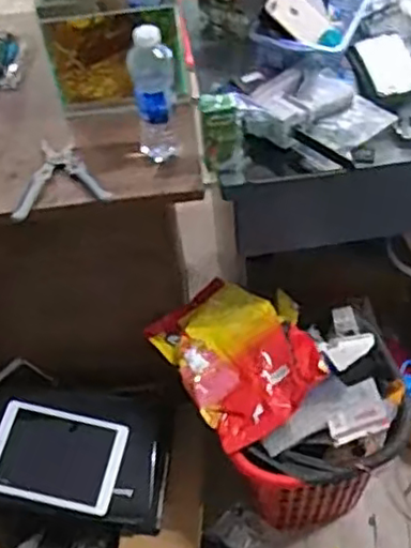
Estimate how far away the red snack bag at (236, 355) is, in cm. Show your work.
Opposite edges: (198, 293), (286, 421)
Real span across the view ~ 27.4 cm
Apparent span = sqrt((286 - 198)**2 + (421 - 293)**2) = 155 px
Focal length ~ 710 px
Distance from the camera = focal length * real span / apparent span = 710 * 27.4 / 155 = 125.5 cm
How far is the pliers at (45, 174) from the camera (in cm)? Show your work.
Opposite edges: (21, 197), (113, 197)
Real span across the view ~ 13.9 cm
Apparent span = 113 - 21 = 92 px
Distance from the camera = focal length * real span / apparent span = 710 * 13.9 / 92 = 107.3 cm
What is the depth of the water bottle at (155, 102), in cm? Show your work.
Opposite edges: (146, 23), (158, 163)
Real span across the view ~ 20.2 cm
Apparent span = sqrt((158 - 146)**2 + (163 - 23)**2) = 141 px
Distance from the camera = focal length * real span / apparent span = 710 * 20.2 / 141 = 101.7 cm
